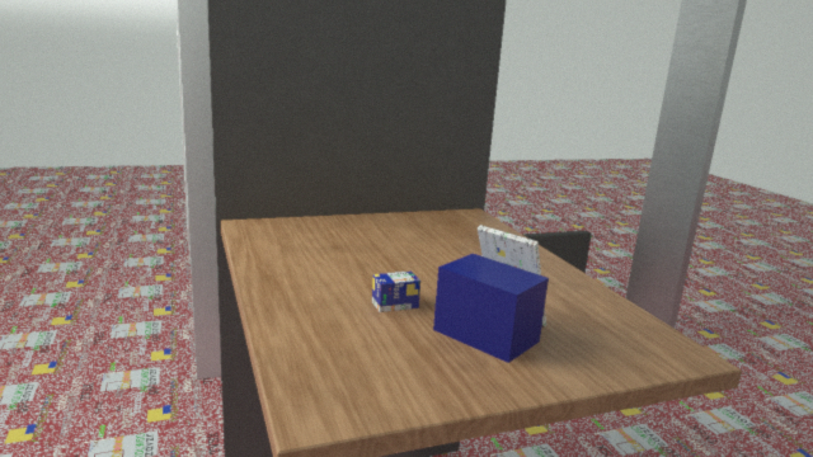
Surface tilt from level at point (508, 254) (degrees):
66
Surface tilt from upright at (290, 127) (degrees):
0
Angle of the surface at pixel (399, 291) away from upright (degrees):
0
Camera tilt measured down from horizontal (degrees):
18
